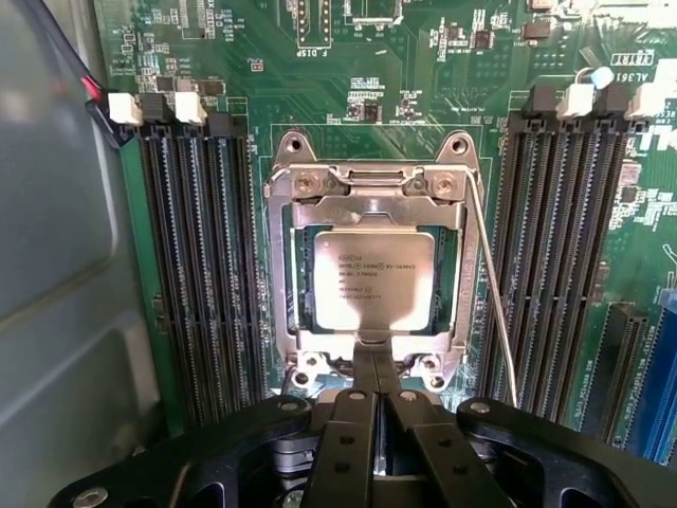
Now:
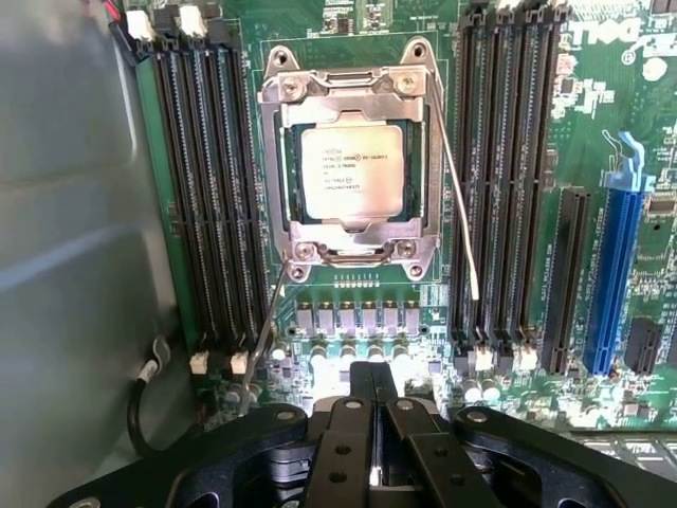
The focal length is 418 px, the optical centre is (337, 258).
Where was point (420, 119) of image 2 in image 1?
[457, 226]
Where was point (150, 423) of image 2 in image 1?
out of view
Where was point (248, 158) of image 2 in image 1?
[249, 254]
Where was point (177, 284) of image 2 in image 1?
[162, 382]
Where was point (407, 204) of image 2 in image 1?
[434, 316]
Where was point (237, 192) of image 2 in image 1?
[235, 289]
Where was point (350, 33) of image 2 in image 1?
[379, 121]
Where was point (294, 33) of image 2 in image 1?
[312, 118]
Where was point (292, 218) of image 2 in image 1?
[301, 326]
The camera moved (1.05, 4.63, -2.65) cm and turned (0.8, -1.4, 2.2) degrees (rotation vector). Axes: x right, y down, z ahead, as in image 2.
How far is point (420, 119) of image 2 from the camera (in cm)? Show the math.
In image 1: (457, 226)
Lens distortion: small
With the camera's turn undone = (457, 226) rotated by (-0.8, 1.4, -2.2) degrees = (467, 227)
Parallax in y = 227 − 119 = 108 px
Pixels from centre = 227 − 258 = -31 px
Depth = (focal length × move down − pixels from centre × move ahead) ÷ parallax = (418 × 4.63 − (-31) × (-2.65)) ÷ 108 = (1935.34 − 82.15) ÷ 108 = 1853.19 ÷ 108 = 17.2 cm
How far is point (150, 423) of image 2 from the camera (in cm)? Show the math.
In image 1: out of view, so can't triangulate
Depth ≈ 18.7 cm
